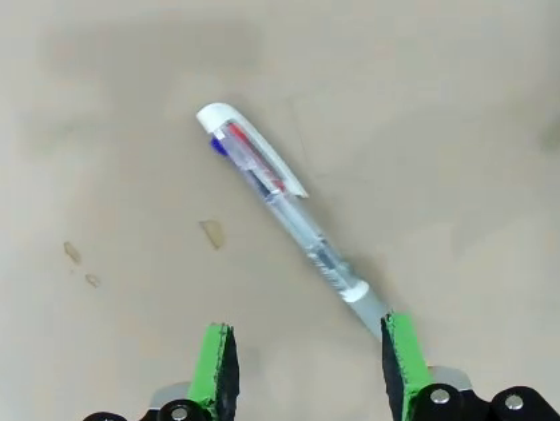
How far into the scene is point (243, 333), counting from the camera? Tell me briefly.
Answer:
Along the camera's viewing axis, point (243, 333) is 19.8 cm out.
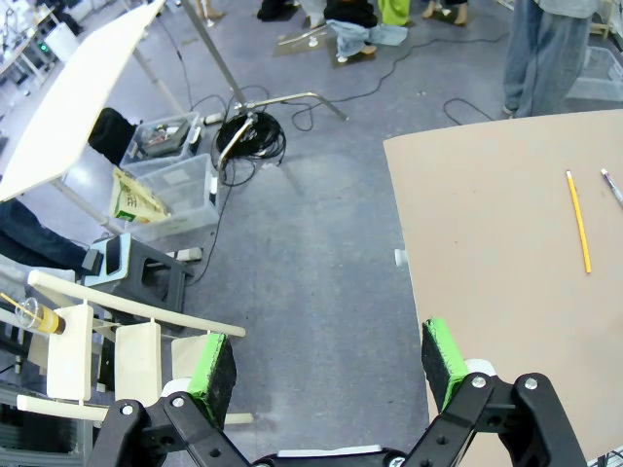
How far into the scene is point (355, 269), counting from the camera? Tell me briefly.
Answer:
Along the camera's viewing axis, point (355, 269) is 147.0 cm out.
